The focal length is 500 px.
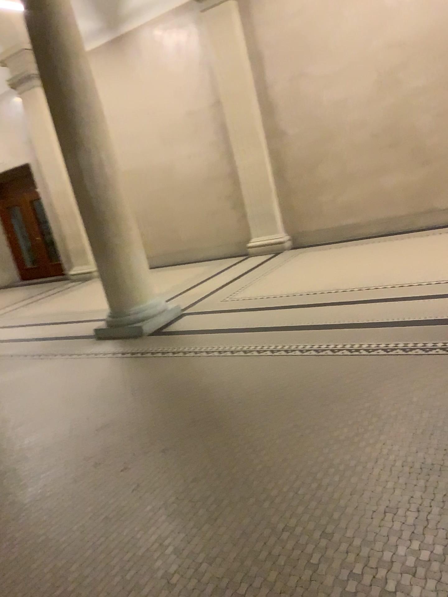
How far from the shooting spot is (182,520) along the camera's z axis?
2.16 m

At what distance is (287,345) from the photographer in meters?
3.97

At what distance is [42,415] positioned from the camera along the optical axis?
371 centimetres

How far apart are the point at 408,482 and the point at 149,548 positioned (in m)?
1.10

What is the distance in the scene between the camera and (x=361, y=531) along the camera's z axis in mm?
1862

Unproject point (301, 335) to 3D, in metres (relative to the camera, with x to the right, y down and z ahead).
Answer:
(0.64, 0.36, 4.10)

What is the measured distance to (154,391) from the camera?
3.64m

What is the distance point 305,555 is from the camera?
1.81 meters

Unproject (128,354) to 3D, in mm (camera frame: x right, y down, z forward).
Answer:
(-883, 584, 4645)

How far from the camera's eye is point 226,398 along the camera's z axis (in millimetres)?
3252

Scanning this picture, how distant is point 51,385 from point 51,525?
2117mm

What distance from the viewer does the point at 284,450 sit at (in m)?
2.51

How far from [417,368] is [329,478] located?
115cm

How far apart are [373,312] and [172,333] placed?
193 cm

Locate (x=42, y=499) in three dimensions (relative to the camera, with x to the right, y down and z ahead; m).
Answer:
(-0.94, 1.07, 2.58)

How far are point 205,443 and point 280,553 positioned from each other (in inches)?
38.2

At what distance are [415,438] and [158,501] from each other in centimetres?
124

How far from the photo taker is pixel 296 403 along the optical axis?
9.78ft
